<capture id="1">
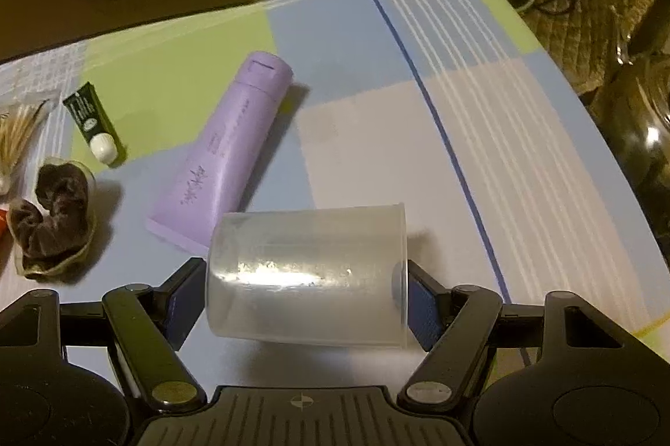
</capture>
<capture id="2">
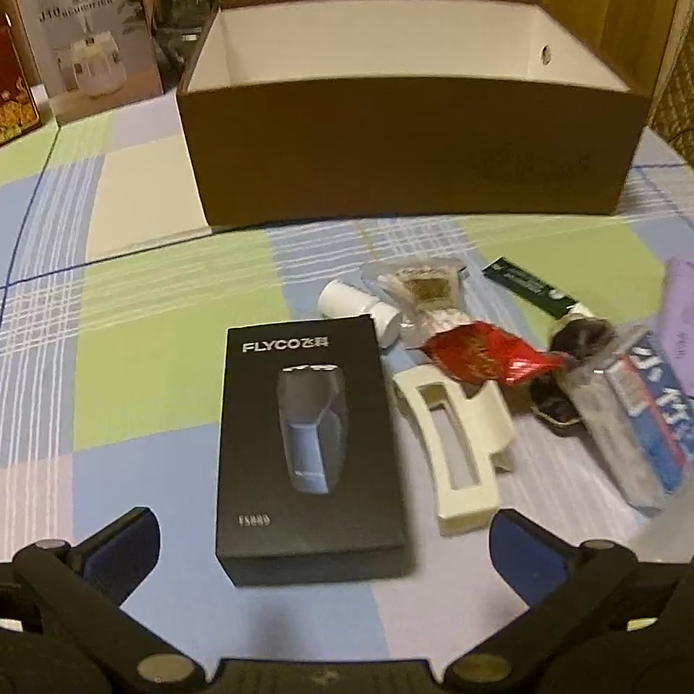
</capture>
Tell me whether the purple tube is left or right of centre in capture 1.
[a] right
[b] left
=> b
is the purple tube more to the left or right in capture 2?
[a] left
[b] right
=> b
